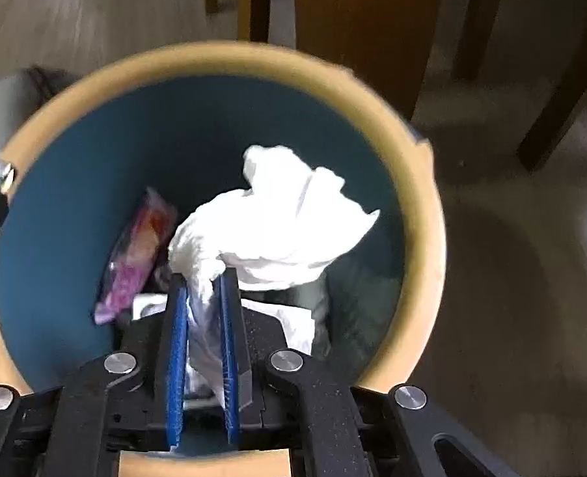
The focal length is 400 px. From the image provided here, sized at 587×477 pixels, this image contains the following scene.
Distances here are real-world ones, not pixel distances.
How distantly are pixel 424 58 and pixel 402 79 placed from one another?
0.03 meters

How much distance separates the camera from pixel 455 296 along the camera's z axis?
444 millimetres

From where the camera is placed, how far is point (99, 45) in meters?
0.65

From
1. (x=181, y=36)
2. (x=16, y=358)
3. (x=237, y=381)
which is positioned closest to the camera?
(x=237, y=381)

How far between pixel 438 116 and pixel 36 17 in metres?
0.92

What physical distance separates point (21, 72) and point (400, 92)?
1.161ft

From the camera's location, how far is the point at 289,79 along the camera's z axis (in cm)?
23.5

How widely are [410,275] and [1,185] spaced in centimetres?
18.0

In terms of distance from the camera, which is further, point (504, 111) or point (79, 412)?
point (504, 111)

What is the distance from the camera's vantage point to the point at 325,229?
0.485 ft

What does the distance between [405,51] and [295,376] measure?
0.969ft

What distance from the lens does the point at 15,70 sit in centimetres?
62.6

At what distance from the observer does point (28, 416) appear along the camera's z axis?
0.205ft

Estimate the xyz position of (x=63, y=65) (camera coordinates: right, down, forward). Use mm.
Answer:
(-432, -329, 624)

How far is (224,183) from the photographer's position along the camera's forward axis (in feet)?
1.12

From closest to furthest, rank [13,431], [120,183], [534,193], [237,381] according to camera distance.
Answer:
[13,431] → [237,381] → [120,183] → [534,193]

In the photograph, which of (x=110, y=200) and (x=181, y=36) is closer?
(x=110, y=200)

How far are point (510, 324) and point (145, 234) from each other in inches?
16.48

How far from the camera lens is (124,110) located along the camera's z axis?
0.25 m

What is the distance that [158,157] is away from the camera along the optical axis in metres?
0.30

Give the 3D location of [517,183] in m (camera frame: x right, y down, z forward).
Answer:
(0.327, -0.065, 0.513)

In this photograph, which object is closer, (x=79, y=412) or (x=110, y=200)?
(x=79, y=412)

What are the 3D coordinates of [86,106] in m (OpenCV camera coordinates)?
(-0.134, -0.086, 0.227)
